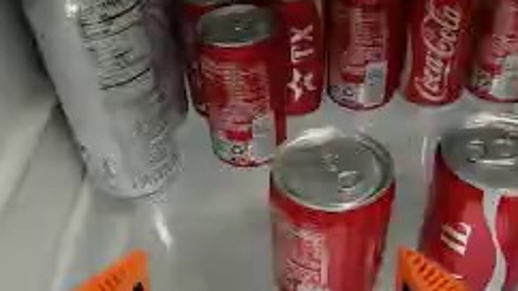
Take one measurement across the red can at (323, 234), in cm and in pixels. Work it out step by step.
Physical size ≈ 5.2 cm
Endpoints: (272, 234), (388, 234)
Size in pixels = 388 − 272 = 116 px
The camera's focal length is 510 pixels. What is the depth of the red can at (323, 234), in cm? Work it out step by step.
Depth = focal length × physical size / size in pixels = 510 × 5.2 / 116 = 22.9 cm
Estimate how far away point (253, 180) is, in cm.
39.7
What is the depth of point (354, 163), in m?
0.223
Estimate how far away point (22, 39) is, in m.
0.298
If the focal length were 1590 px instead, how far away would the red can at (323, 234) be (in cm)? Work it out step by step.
Depth = focal length × physical size / size in pixels = 1590 × 5.2 / 116 = 71.3 cm
